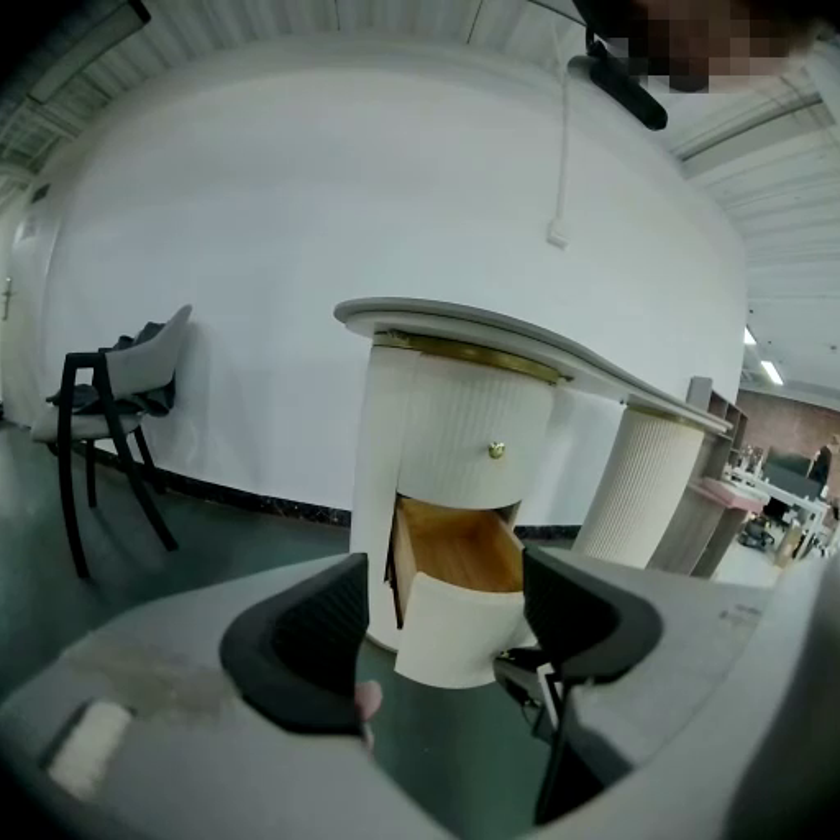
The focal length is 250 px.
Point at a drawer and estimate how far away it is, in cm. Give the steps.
Location: (463, 407)
Opposite edges: (459, 507), (487, 367)
Apparent size = sqrt((487 - 459)**2 + (507 - 367)**2) = 143 px
Real size ~ 21.7 cm
Depth = focal length * real size / apparent size = 250 * 21.7 / 143 = 37.9 cm
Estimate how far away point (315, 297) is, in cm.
71.2
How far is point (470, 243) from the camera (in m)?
0.743
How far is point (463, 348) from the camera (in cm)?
32.9
